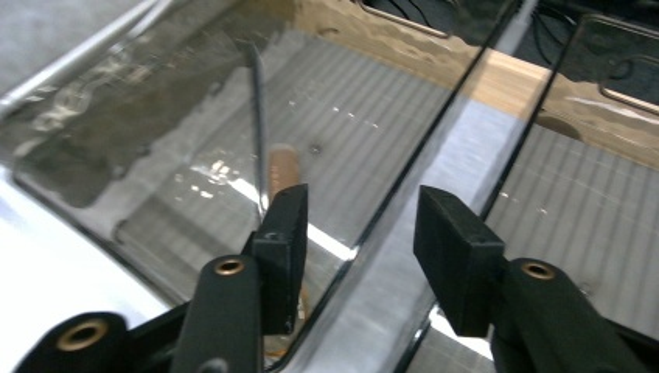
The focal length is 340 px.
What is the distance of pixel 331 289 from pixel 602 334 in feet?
0.274

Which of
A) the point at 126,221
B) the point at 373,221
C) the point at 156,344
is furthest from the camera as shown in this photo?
the point at 126,221

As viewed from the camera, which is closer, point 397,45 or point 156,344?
point 156,344

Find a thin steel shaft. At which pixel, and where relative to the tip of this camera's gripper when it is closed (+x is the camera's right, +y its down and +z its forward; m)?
[257, 123], offset (-0.064, -0.055, 0.149)

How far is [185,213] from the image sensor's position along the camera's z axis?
0.223m

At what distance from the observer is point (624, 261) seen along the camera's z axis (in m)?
0.199

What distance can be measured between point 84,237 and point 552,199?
1.004ft

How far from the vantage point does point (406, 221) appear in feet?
0.712

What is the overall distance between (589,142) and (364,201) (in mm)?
173

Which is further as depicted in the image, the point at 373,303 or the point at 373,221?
the point at 373,303

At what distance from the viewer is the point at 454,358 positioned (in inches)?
6.95

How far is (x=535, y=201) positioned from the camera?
0.724 ft

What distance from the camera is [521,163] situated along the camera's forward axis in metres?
0.236

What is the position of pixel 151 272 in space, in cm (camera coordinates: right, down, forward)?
(-10.7, 5.2, 20.3)

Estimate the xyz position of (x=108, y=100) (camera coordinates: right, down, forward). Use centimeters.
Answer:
(-12.2, -4.8, 18.6)

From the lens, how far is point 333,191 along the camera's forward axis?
0.229m

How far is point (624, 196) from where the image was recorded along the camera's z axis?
221 millimetres

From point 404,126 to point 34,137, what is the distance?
0.229m
